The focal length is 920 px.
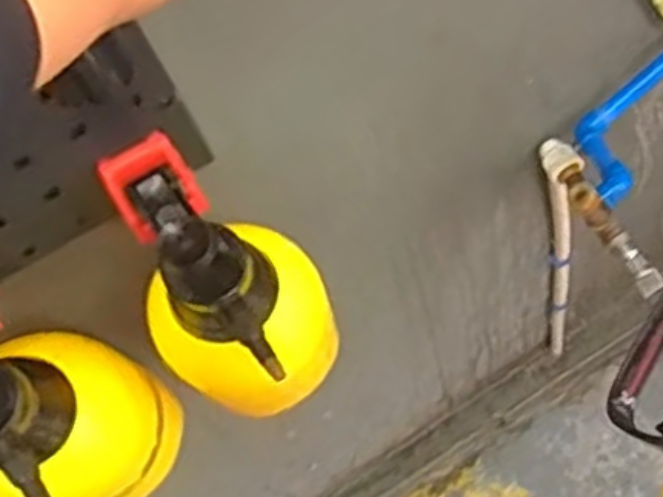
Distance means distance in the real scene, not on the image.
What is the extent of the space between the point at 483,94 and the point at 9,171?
16.44 inches

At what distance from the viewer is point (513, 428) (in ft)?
5.01

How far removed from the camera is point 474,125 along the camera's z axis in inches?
35.08

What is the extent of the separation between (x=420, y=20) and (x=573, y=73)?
24.9 cm

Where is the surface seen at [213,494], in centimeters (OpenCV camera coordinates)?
(-15.1, 32.7, 124.7)

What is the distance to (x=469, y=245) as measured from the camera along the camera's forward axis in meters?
1.09

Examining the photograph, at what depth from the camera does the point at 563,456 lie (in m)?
1.51

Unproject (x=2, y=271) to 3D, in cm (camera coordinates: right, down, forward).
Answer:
(-22.1, 1.8, 68.8)

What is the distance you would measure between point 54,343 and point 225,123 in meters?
0.20

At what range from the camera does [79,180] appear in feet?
2.16

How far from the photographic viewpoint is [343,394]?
1231 millimetres

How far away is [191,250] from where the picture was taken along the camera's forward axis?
1.828ft

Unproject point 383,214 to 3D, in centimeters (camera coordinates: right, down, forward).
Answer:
(5.7, -3.4, 95.6)

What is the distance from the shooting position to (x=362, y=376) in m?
1.22

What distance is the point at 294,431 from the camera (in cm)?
123.9

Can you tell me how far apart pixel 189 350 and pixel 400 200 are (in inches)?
12.26

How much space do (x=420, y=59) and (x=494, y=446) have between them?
0.94m

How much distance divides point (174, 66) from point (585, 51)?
417 millimetres
